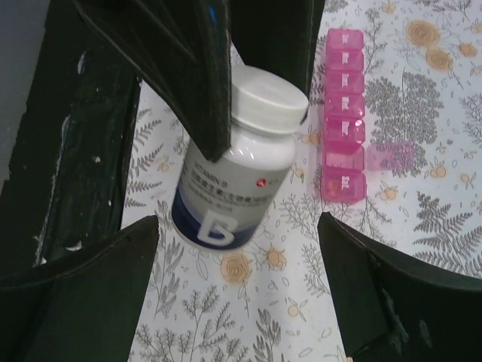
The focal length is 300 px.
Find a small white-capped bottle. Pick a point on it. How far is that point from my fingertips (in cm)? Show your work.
Where the fingertips would meet: at (238, 222), depth ≈ 14.9 cm
Small white-capped bottle: at (223, 197), depth ≈ 13.0 cm
Forward = object depth - fingertip depth = 13.0 - 14.9 = -1.9 cm
Right of the fingertips ≈ -0.7 cm
Down from the fingertips ≈ -1.3 cm
Distance = sqrt(forward^2 + right^2 + down^2) = sqrt((-1.9)^2 + (-0.7)^2 + (-1.3)^2) = 2.4 cm
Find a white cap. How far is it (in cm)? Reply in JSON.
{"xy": [266, 103], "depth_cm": 11.0}
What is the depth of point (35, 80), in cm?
34.7
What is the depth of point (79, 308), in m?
0.078
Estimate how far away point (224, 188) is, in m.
0.128
